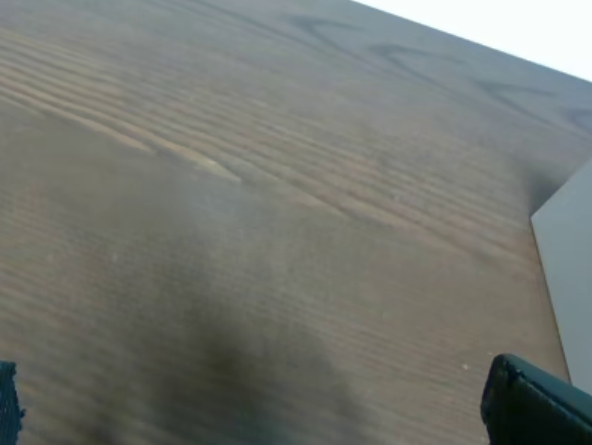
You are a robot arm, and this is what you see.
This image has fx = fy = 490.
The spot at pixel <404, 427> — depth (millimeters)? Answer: 245 mm
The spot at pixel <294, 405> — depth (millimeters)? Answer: 234 mm
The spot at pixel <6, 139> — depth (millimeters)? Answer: 281 mm
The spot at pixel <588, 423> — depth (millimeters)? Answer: 72 mm
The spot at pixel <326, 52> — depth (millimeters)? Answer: 468 mm
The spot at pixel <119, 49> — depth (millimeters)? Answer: 376 mm
